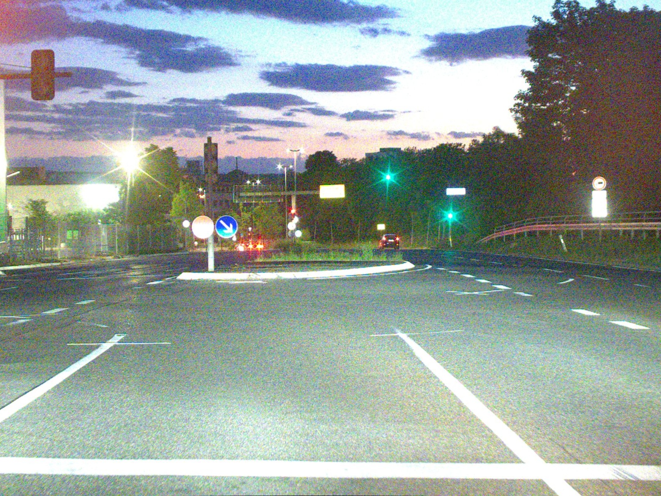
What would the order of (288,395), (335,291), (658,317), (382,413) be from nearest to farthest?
(382,413)
(288,395)
(658,317)
(335,291)

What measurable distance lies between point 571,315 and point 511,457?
1436 cm

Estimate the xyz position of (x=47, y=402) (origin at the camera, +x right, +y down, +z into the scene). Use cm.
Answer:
(-232, 126, 1157)

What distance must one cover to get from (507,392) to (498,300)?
1475 cm

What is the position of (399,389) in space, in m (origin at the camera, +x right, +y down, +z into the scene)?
(0.63, 1.28, 12.88)

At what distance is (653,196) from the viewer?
70.3m

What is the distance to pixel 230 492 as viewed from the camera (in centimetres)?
786

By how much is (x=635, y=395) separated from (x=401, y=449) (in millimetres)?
3889

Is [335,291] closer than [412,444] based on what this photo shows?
No

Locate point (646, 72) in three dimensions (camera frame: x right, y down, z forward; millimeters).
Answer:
(13989, -7689, 62873)

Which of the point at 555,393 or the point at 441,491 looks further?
the point at 555,393

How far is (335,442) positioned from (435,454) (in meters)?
0.73

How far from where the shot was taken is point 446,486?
815 cm

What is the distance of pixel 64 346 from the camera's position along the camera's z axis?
55.2 feet

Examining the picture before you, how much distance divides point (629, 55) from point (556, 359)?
50.8 metres

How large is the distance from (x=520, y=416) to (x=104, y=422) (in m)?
3.21

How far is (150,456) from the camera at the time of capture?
29.2 feet

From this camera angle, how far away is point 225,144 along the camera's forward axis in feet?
125

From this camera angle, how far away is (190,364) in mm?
14968

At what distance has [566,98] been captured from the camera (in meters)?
80.0

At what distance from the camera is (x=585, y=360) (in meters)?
15.6

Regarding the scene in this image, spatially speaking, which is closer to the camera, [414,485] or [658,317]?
[414,485]

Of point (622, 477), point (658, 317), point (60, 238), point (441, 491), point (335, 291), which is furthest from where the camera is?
point (60, 238)
